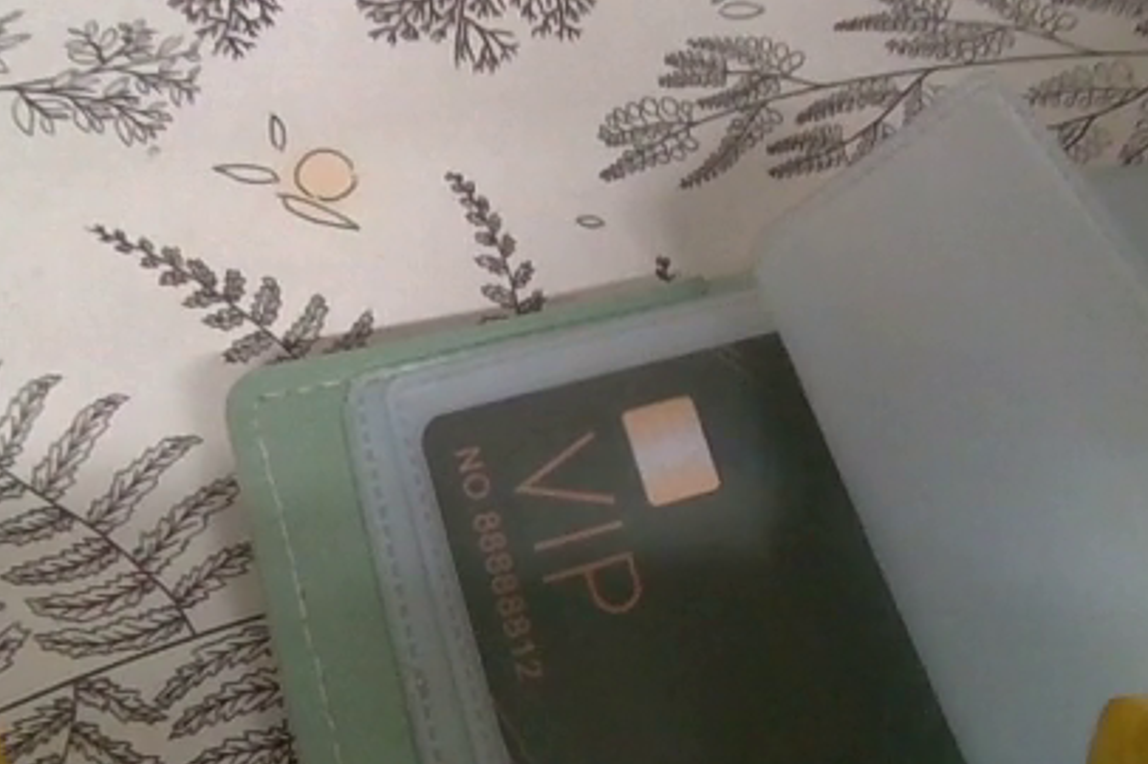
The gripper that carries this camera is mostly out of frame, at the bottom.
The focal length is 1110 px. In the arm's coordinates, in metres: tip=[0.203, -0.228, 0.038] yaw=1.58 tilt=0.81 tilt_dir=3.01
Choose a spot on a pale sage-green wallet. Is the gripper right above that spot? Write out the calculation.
Pale sage-green wallet: pixel (306, 635)
Going straight down, the gripper lands at: (524, 752)
Offset right in the picture ≈ -0.022 m
Offset up in the picture ≈ 0.012 m
Picture right, in the arm's axes = (cos(yaw), sin(yaw)) = (cos(1.58), sin(1.58)) = (-0.009, 1.000)
Picture up, in the arm's axes = (-sin(yaw), cos(yaw)) = (-1.000, -0.009)
Move = offset right · picture right + offset up · picture up = -0.022 · (-0.009, 1.000) + 0.012 · (-1.000, -0.009) = (-0.012, -0.022) m
Goal = tip + move = (0.203, -0.228) + (-0.012, -0.022) = (0.191, -0.250) m
Distance to move = √((-0.012)² + (-0.022)²) = 0.025 m
Lined up (within 0.02 m)? 0.025 ≥ 0.02, so no
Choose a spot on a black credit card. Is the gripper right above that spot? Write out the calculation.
Black credit card: pixel (747, 717)
Going straight down, the gripper lands at: (524, 752)
Offset right in the picture ≈ 0.023 m
Offset up in the picture ≈ 0.003 m
Picture right, in the arm's axes = (cos(yaw), sin(yaw)) = (cos(1.58), sin(1.58)) = (-0.009, 1.000)
Picture up, in the arm's axes = (-sin(yaw), cos(yaw)) = (-1.000, -0.009)
Move = offset right · picture right + offset up · picture up = 0.023 · (-0.009, 1.000) + 0.003 · (-1.000, -0.009) = (-0.003, 0.023) m
Goal = tip + move = (0.203, -0.228) + (-0.003, 0.023) = (0.200, -0.205) m
Distance to move = √((-0.003)² + 0.023²) = 0.023 m
Lined up (within 0.02 m)? 0.023 ≥ 0.02, so no
